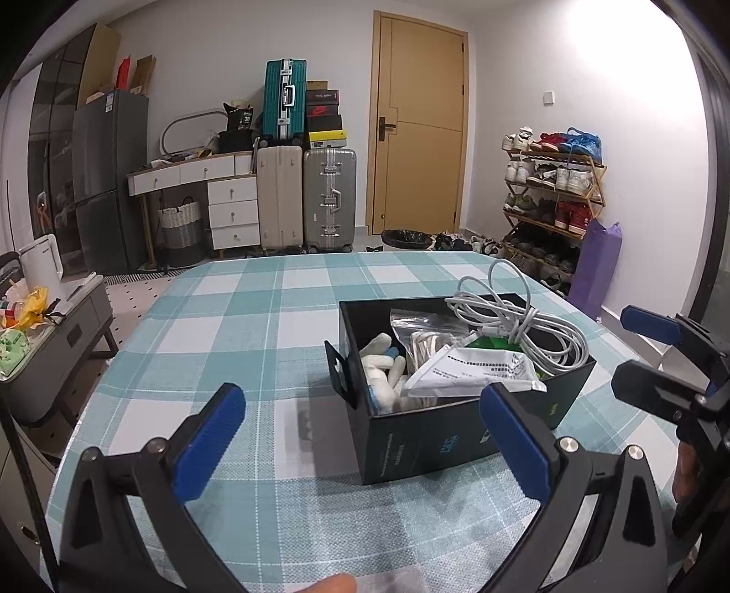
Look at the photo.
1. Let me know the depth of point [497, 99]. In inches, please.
It's roughly 66.6 inches from the lens.
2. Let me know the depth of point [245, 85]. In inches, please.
It's roughly 59.8 inches from the lens.
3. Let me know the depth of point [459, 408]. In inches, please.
It's roughly 5.1 inches from the lens.
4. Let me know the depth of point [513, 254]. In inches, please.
It's roughly 68.9 inches from the lens.
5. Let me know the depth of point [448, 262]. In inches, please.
It's roughly 22.1 inches from the lens.
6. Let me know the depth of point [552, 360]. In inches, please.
It's roughly 6.6 inches from the lens.
